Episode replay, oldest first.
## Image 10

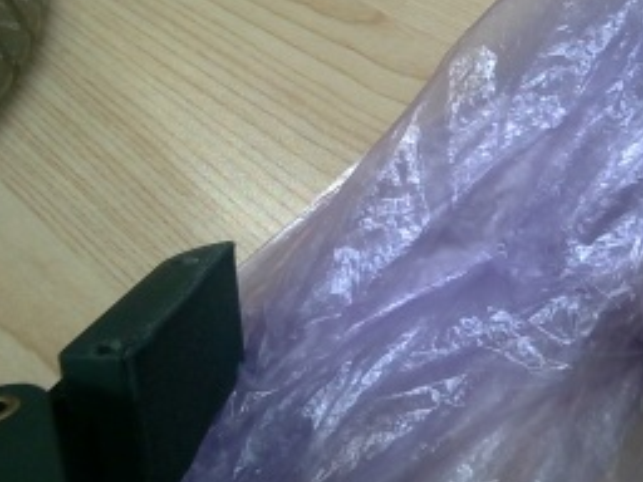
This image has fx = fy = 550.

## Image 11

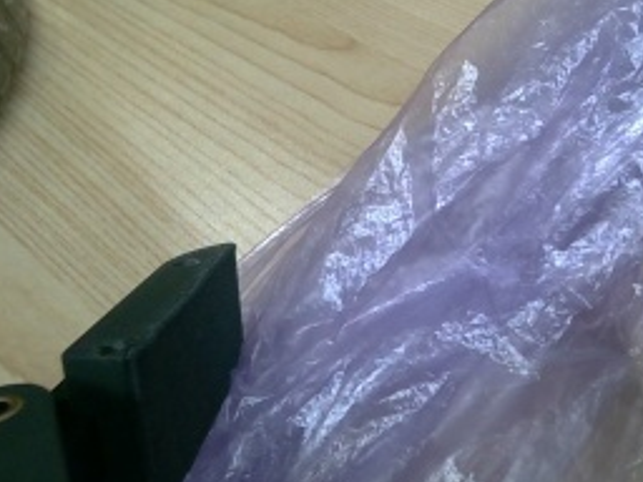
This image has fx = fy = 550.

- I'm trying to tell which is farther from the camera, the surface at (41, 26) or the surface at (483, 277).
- The surface at (41, 26).
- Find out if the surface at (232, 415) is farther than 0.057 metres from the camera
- Yes.
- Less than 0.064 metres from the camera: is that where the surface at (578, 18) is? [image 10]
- No.
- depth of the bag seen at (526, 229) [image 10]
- Approximately 0.107 metres.
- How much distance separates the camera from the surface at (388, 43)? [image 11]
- Approximately 0.151 metres.
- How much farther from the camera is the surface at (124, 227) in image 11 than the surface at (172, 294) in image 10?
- 0.056 metres.
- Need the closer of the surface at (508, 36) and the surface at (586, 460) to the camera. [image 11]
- The surface at (586, 460).
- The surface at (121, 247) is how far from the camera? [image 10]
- Approximately 0.121 metres.
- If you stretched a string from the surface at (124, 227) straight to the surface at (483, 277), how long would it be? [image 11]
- Approximately 0.080 metres.
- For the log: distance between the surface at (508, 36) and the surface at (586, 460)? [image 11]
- Approximately 0.107 metres.
